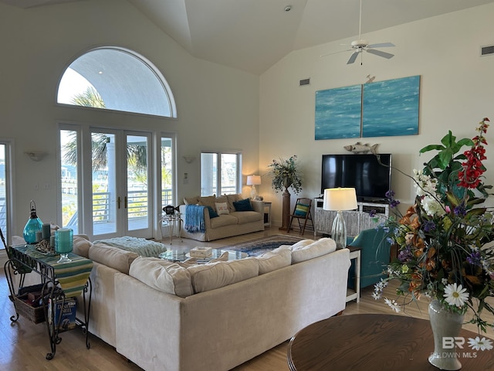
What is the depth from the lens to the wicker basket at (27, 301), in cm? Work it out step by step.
Edge pixels: (35, 284), (35, 324)
Physical span across the line of sight ≈ 35.0 cm
Span in pixels = 324 - 284 = 40 px
Focal length ≈ 370 px
Depth = focal length × physical span / span in pixels = 370 × 35.0 / 40 = 323.8 cm
